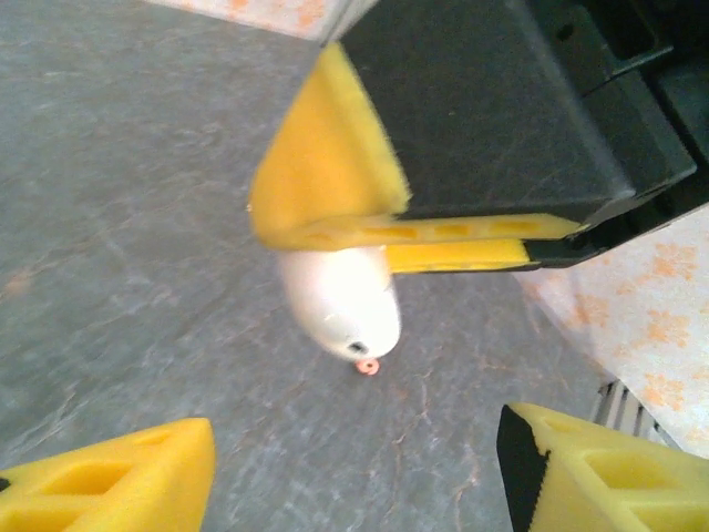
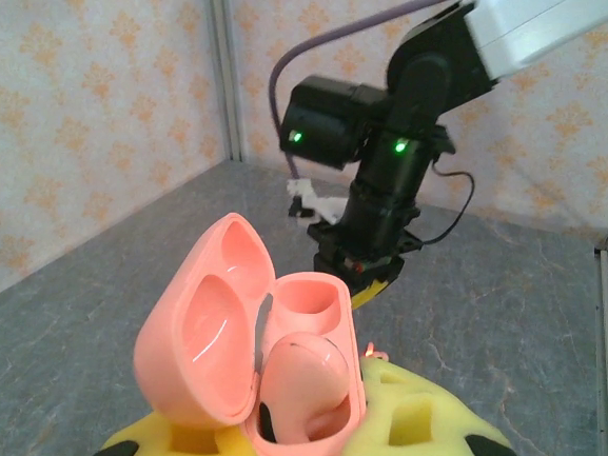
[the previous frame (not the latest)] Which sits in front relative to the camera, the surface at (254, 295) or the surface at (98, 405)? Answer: the surface at (98, 405)
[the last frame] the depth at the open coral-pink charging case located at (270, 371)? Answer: 2.7 inches
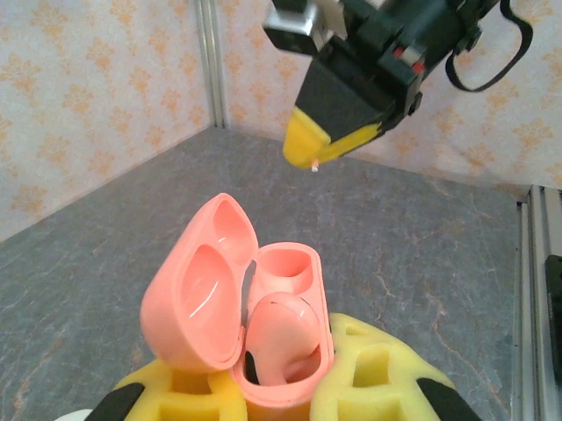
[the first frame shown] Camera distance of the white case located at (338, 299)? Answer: 3.8 inches
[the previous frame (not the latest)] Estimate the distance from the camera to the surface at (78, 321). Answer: 20.0 inches
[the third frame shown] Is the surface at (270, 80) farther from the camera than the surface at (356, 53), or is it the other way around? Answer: the surface at (270, 80)
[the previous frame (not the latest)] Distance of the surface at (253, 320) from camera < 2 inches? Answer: no
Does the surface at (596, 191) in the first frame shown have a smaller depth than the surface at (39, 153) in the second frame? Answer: yes
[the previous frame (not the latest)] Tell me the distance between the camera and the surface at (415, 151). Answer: 12.6 inches
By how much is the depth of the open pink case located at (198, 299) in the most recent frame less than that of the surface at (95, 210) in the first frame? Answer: 9.6 inches
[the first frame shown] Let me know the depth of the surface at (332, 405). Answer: 12.9 inches
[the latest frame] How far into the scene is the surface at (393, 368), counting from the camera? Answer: 2.5 inches
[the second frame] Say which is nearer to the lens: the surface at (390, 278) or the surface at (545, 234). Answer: the surface at (390, 278)
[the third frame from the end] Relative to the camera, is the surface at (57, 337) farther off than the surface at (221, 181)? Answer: no
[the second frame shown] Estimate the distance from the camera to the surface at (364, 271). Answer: 14.1 inches
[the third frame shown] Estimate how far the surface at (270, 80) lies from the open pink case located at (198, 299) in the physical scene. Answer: 31.8 inches
